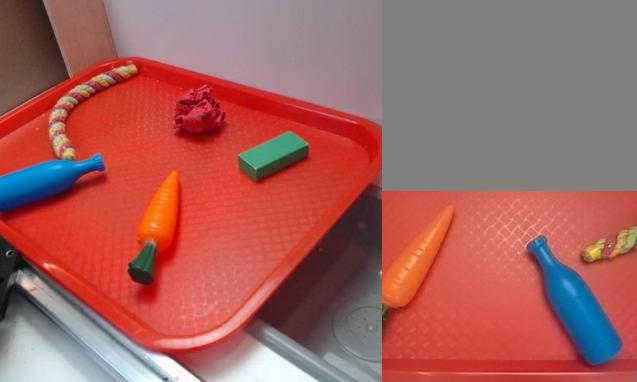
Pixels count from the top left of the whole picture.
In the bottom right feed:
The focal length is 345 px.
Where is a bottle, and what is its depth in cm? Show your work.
Location: (577, 308)
Edges: (534, 239), (609, 360)
Size in the image = √((609 - 534)² + (360 - 239)²) = 142 px
Real size ≈ 12.2 cm
Distance from the camera = focal length · real size / size in the image = 345 · 12.2 / 142 = 29.6 cm
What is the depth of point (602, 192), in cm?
32.3
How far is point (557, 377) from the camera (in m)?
0.291
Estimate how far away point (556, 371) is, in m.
0.294
